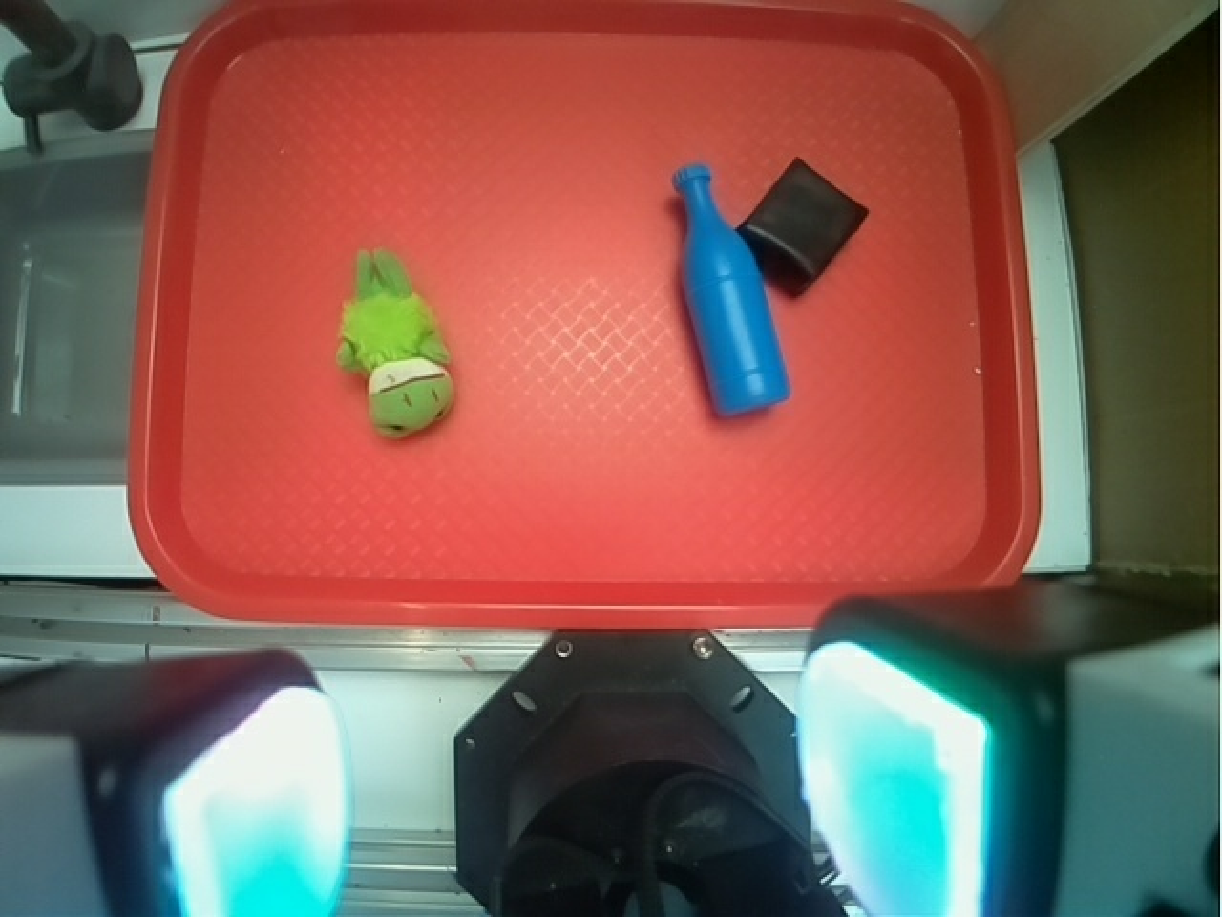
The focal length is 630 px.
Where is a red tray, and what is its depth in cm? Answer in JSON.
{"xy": [575, 518], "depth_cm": 28.4}
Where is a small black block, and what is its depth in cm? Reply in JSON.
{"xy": [802, 224], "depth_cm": 26.2}
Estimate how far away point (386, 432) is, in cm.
26.7
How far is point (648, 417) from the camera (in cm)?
28.7
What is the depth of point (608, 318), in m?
0.289
